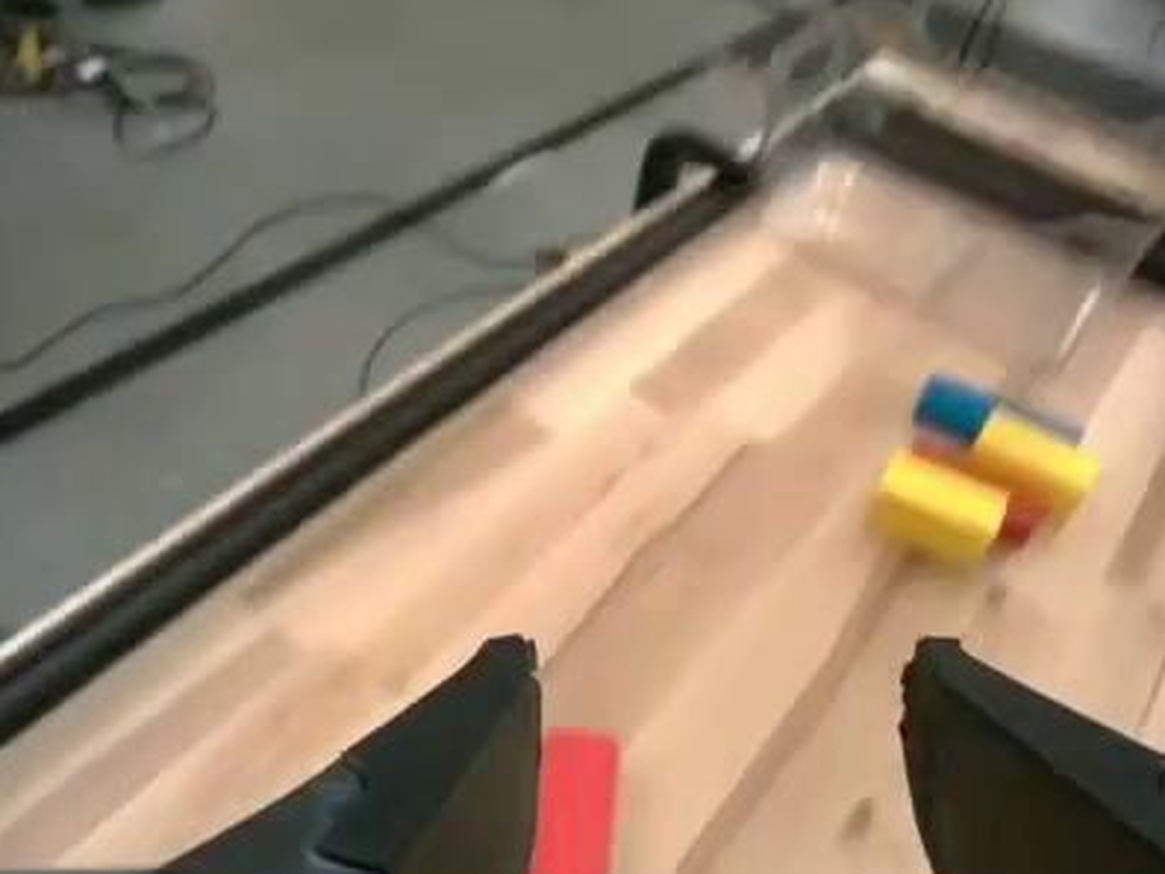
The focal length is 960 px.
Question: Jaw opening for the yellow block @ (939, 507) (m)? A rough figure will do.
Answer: Roughly 0.06 meters.

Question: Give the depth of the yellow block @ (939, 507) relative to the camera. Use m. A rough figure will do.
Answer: Roughly 0.46 meters.

